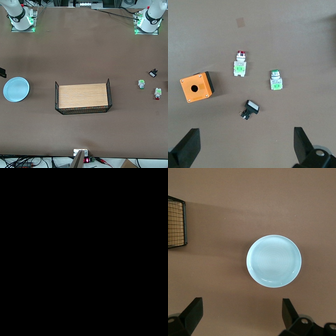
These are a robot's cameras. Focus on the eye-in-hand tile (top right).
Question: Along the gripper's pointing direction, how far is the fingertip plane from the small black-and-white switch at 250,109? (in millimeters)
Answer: ~358mm

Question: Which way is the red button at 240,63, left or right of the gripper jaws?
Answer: left

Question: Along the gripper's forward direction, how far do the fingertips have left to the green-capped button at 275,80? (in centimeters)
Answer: ~35.5cm

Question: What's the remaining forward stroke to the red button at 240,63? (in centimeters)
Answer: ~35.2cm

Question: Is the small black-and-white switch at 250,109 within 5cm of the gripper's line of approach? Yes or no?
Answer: no

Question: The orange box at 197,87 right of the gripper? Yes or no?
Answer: no

